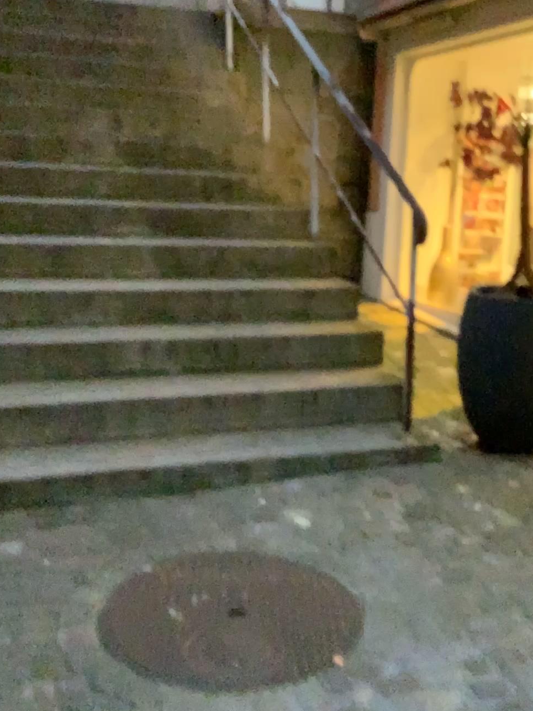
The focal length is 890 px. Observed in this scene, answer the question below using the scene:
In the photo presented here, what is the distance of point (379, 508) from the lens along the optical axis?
322 cm

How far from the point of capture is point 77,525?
9.97ft

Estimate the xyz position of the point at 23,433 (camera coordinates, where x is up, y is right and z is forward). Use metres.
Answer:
(-0.29, -0.92, 3.43)

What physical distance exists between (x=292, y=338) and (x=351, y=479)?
907mm

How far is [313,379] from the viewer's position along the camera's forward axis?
3.82m

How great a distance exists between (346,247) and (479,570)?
219 cm

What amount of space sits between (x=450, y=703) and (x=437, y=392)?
2.42m

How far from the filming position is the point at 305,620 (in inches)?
98.9

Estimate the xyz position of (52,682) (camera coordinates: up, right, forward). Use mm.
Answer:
(-782, -511, 2192)

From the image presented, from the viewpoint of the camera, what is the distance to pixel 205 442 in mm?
3494

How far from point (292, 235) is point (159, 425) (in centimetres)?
155

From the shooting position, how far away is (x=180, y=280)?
13.9 ft

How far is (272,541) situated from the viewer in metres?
2.97

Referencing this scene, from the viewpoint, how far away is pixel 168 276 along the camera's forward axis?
4.25 metres

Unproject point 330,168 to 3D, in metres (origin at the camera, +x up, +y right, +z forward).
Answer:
(0.98, 0.33, 4.61)

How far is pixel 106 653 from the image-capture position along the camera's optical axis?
2.32 m
